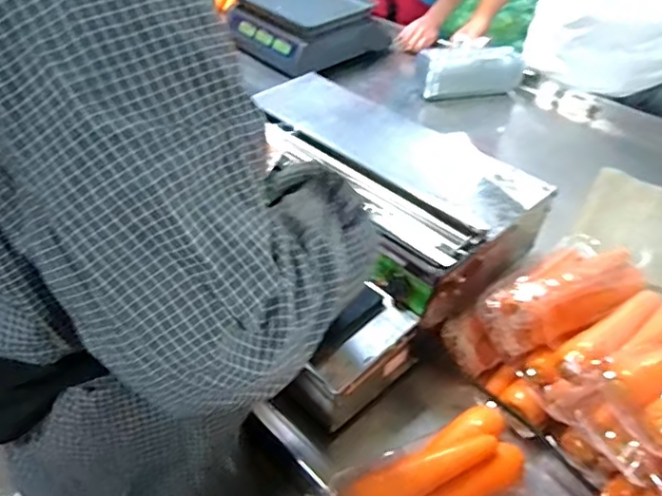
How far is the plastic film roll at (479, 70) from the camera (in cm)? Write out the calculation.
Edge pixels: (426, 75), (524, 66)
Real size ≈ 22.8 cm
Size in pixels = √((524 - 426)² + (75 - 66)²) = 98 px
Focal length ≈ 560 px
Depth = focal length · real size / size in pixels = 560 · 22.8 / 98 = 130.3 cm
